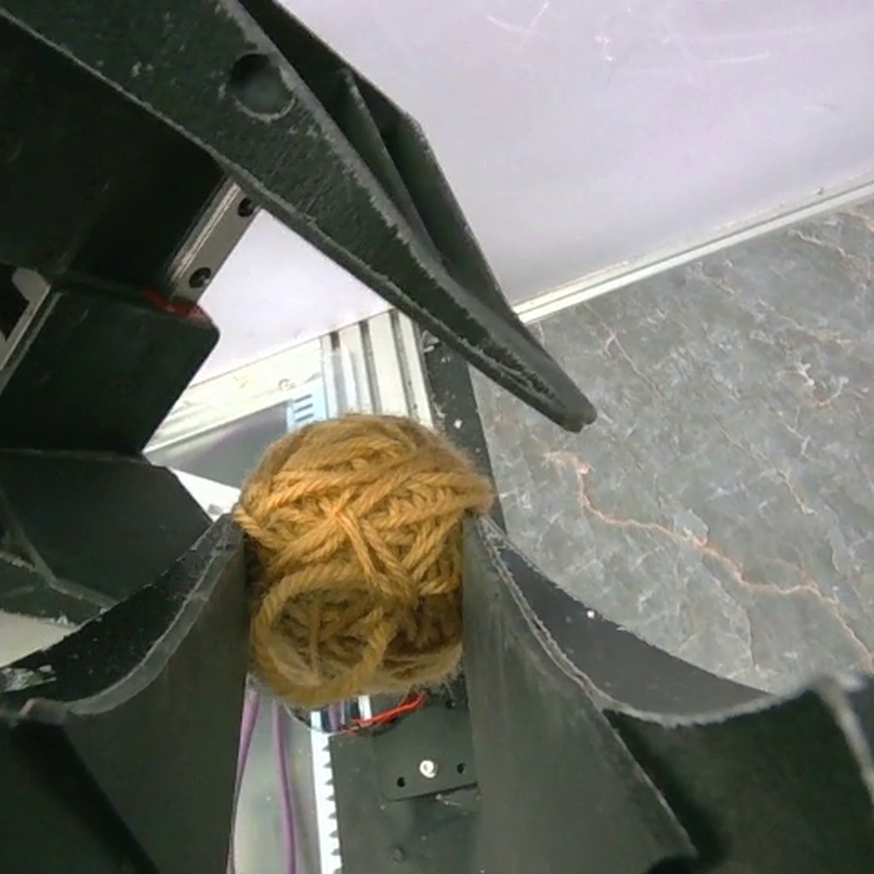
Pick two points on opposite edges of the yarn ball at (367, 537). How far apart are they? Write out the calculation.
Real span ≈ 5.0 cm
Edges: (353, 415), (386, 692)
Span in the image = √((386 − 353)² + (692 − 415)²) = 279 px
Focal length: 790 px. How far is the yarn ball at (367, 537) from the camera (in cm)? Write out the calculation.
Distance = focal length × real span / span in the image = 790 × 5.0 / 279 = 14.2 cm
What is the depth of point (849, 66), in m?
0.577
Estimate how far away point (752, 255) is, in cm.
60.4
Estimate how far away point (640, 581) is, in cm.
50.8
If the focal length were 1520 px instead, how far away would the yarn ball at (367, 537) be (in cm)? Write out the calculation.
Distance = focal length × real span / span in the image = 1520 × 5.0 / 279 = 27.2 cm
